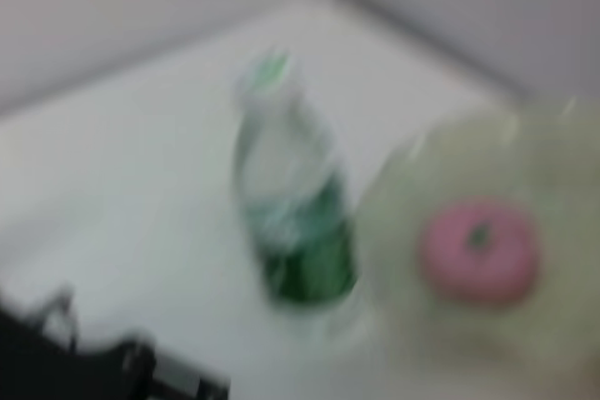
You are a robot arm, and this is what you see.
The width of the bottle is six centimetres.
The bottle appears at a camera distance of thirty-eight centimetres.
